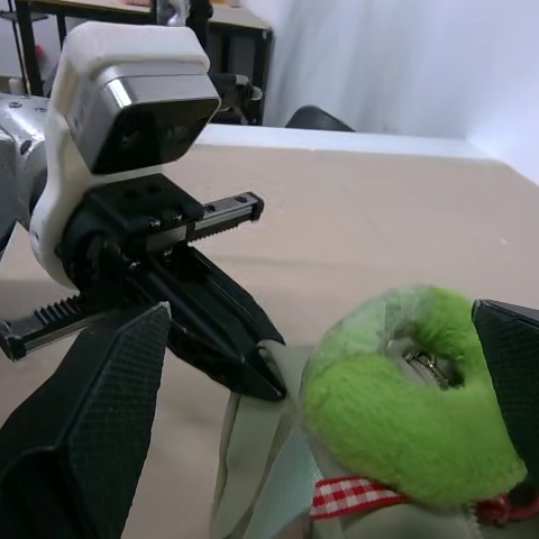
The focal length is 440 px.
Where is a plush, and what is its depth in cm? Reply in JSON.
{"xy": [436, 444], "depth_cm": 9.9}
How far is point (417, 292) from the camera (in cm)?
13.1
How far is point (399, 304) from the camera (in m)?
0.13
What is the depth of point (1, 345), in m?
0.15
